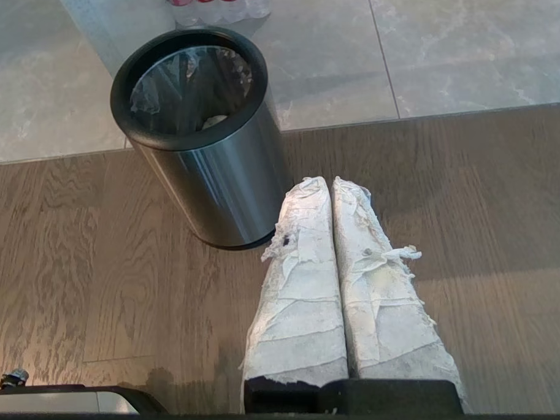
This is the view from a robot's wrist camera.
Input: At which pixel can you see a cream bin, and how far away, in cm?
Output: Cream bin not found
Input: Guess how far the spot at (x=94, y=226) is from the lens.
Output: ~83.8 centimeters
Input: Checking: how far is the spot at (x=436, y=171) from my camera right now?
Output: ~82.8 centimeters
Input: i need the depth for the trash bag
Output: ~64.5 centimeters
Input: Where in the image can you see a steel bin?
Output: (x=213, y=170)
